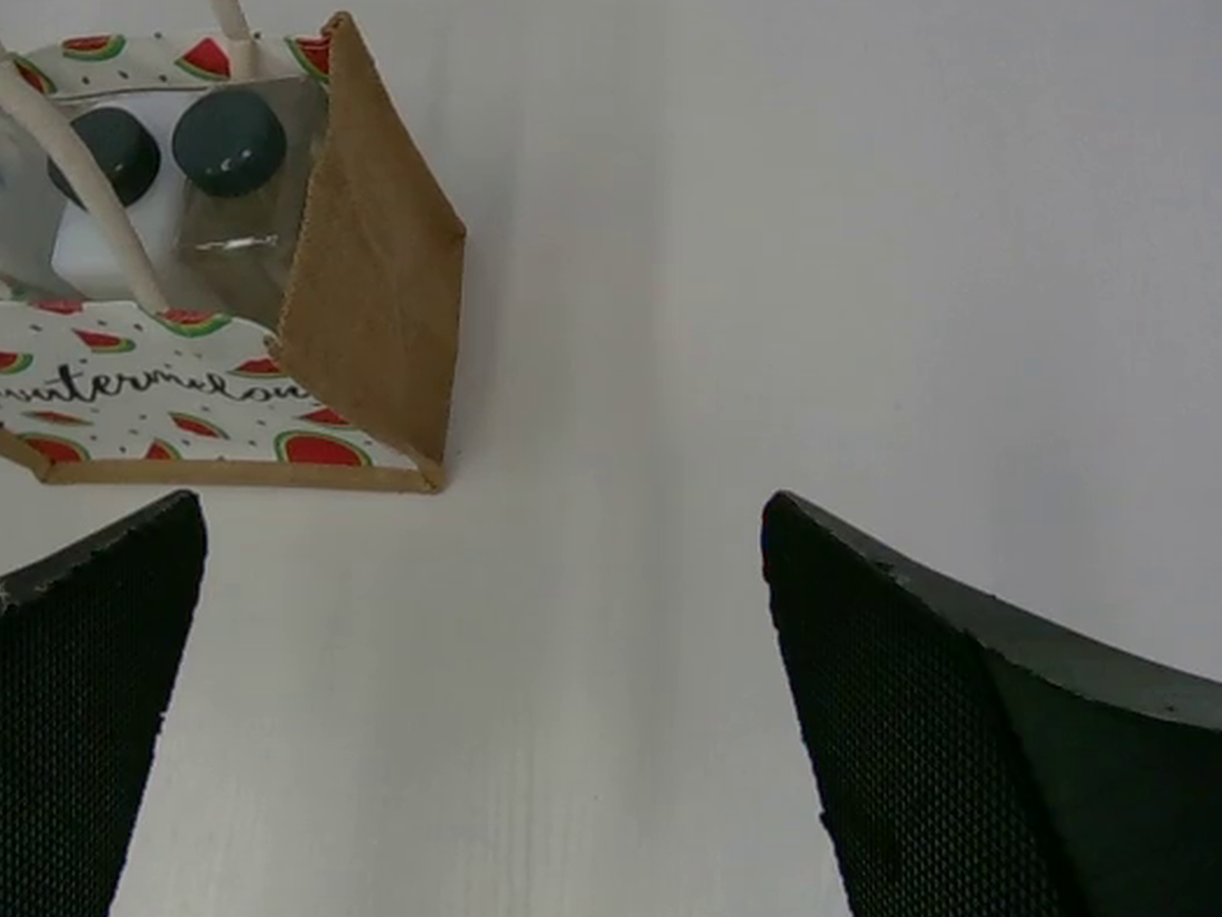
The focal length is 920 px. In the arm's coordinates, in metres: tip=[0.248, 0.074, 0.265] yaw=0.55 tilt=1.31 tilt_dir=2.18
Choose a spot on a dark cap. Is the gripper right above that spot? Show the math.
Dark cap: at (229, 143)
Where the gripper would land: (617, 681)
Gap right in the picture ≈ -0.099 m
Gap up in the picture ≈ 0.148 m
Picture right, in the arm's axes = (cos(yaw), sin(yaw)) = (cos(0.55), sin(0.55)) = (0.853, 0.523)
Picture up, in the arm's axes = (-sin(yaw), cos(yaw)) = (-0.523, 0.853)
Move = gap right · picture right + gap up · picture up = -0.099 · (0.853, 0.523) + 0.148 · (-0.523, 0.853) = (-0.162, 0.074) m
New position = tip + move = (0.248, 0.074) + (-0.162, 0.074) = (0.086, 0.148) m
Length of the move = √((-0.162)² + 0.074²) = 0.178 m
Lined up (within 0.02 m)? 0.178 ≥ 0.02, so no
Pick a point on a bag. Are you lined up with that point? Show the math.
Bag: at (106, 393)
Where the gripper would land: (617, 681)
Gap right in the picture ≈ -0.193 m
Gap up in the picture ≈ 0.106 m
Picture right, in the arm's axes = (cos(yaw), sin(yaw)) = (cos(0.55), sin(0.55)) = (0.853, 0.523)
Picture up, in the arm's axes = (-sin(yaw), cos(yaw)) = (-0.523, 0.853)
Move = gap right · picture right + gap up · picture up = -0.193 · (0.853, 0.523) + 0.106 · (-0.523, 0.853) = (-0.220, -0.011) m
New position = tip + move = (0.248, 0.074) + (-0.220, -0.011) = (0.028, 0.063) m
Length of the move = √((-0.220)² + (-0.011)²) = 0.220 m
Lined up (within 0.02 m)? 0.220 ≥ 0.02, so no
